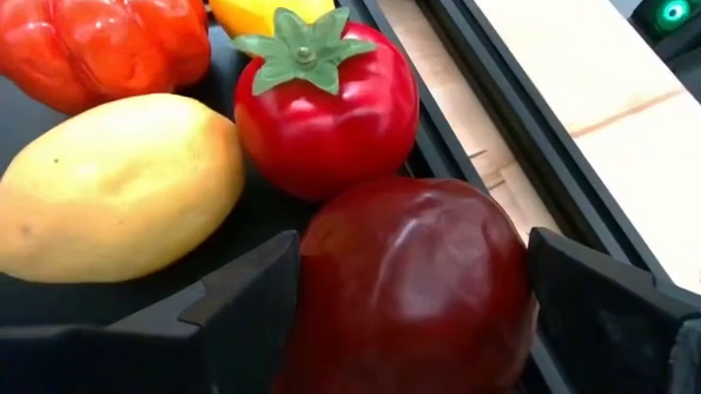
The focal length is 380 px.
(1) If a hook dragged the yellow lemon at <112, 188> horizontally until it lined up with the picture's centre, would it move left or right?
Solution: right
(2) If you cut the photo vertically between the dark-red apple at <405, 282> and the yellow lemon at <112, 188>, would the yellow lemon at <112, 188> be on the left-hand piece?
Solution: yes
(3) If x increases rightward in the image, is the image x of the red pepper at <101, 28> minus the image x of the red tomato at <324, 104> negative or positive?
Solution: negative
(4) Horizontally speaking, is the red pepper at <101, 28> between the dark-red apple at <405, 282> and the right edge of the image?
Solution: no
